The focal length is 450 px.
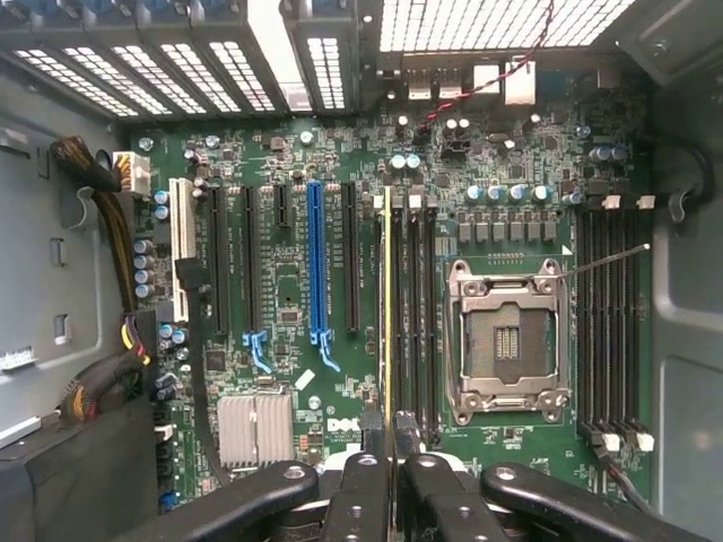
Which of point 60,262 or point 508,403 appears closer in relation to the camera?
point 60,262

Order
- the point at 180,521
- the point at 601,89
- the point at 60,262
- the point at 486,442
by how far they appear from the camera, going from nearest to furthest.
the point at 180,521, the point at 60,262, the point at 601,89, the point at 486,442

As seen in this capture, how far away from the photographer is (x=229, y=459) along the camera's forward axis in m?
0.274

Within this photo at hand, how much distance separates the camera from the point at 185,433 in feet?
0.930

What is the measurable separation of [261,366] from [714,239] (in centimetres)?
26.0

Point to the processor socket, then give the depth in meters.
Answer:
(505,340), 0.276 meters

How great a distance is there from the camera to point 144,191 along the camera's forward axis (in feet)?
0.880

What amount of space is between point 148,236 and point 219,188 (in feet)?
0.188

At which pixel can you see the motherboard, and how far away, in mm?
(284,305), 280 mm

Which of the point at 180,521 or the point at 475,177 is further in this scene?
the point at 475,177

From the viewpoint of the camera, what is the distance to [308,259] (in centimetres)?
27.8

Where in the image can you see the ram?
(386, 316)

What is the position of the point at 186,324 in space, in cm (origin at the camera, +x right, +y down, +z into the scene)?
(-11.0, 3.0, 28.0)

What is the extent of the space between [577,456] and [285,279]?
217 mm

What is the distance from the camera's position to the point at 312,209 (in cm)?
26.8

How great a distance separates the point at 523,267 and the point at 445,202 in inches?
2.48

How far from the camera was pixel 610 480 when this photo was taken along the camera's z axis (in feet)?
0.922

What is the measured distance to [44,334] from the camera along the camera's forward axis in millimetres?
210

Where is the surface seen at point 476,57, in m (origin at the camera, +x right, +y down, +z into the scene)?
(0.063, -0.120, 0.241)

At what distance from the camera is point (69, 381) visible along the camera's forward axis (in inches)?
8.86
